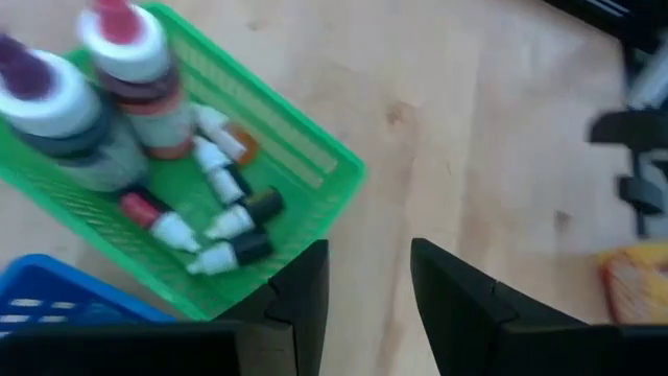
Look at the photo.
(1) Work out how far the gripper fingertips are from the green basket at (312, 157). Answer in mm.
Solution: around 102 mm
(2) sideways and vertical correction to aim the gripper at the red-capped bottle at (137, 63)? Answer in mm.
Solution: left 87 mm and up 58 mm
(3) find the forward offset of the purple-capped bottle at (52, 99) from the fingertips along the approach axis
Answer in mm.
Solution: around 20 mm
(4) The purple-capped bottle at (52, 99) — how much sideways and how much up or down to line up? Answer in mm.
Solution: left 107 mm and up 46 mm
